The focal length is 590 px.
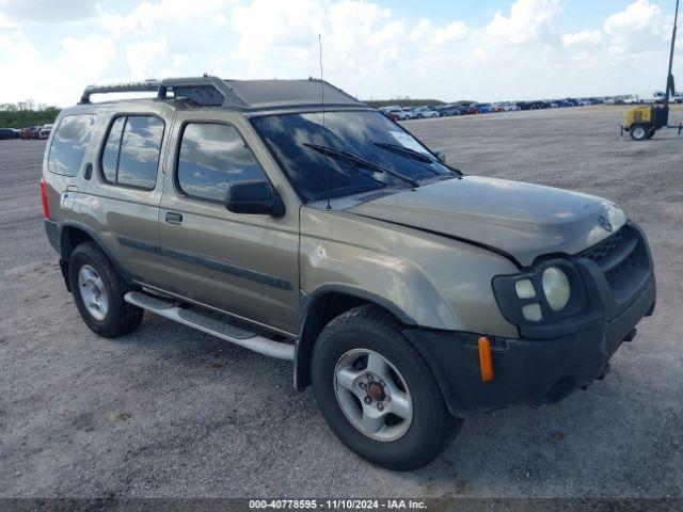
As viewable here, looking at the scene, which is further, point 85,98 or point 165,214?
point 85,98

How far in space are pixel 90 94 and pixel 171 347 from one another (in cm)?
245

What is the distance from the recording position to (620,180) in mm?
12375

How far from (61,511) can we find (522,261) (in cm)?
258

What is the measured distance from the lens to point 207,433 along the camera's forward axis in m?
3.56

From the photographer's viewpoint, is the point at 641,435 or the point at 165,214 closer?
the point at 641,435

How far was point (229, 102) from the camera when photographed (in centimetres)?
392

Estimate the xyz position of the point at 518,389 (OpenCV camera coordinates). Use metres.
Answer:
(0.81, 0.61, 2.67)

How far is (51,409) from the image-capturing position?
3949 millimetres

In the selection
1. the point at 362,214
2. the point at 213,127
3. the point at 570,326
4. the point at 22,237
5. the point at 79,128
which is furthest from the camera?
the point at 22,237

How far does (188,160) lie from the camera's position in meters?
4.03

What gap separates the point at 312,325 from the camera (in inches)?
131

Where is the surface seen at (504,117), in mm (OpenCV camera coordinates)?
(14520, -12330, 52250)

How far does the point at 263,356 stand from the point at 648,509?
2802mm

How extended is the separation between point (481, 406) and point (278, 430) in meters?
1.37

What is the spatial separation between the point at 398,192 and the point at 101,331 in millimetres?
3032

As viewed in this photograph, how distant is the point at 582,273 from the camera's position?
2.78 meters

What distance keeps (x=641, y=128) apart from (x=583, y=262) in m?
23.0

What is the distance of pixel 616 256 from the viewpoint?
3188 millimetres

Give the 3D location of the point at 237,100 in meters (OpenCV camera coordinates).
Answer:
(-0.70, -1.04, 3.91)

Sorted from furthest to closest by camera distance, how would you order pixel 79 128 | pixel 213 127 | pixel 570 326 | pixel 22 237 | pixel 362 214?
pixel 22 237 → pixel 79 128 → pixel 213 127 → pixel 362 214 → pixel 570 326

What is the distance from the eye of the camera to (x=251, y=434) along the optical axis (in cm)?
353

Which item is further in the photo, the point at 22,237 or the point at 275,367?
the point at 22,237
